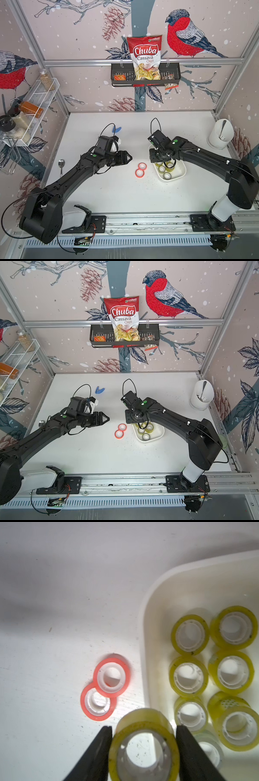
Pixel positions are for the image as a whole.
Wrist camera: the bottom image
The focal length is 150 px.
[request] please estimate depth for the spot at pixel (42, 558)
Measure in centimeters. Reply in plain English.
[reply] From the lens, the spot at pixel (42, 558) is about 23.0cm away.
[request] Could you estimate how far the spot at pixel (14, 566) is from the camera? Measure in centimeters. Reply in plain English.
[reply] The camera sees the spot at pixel (14, 566) at a depth of 24.1cm.
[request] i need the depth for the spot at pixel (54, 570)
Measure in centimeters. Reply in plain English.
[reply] As far as I can tell, the spot at pixel (54, 570) is 22.7cm from the camera.
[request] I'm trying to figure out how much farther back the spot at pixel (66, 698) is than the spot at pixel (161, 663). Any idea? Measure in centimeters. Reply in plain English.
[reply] In this image, the spot at pixel (66, 698) is behind the spot at pixel (161, 663) by roughly 3.5cm.
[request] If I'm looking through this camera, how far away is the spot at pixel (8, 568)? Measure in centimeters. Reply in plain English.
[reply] The distance between the lens and the spot at pixel (8, 568) is 24.3cm.
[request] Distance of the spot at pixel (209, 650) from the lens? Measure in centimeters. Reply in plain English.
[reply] The spot at pixel (209, 650) lies at roughly 17.8cm from the camera.
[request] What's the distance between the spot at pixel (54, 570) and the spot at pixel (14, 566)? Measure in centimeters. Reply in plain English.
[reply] The straight-line distance between the spot at pixel (54, 570) and the spot at pixel (14, 566) is 6.9cm.
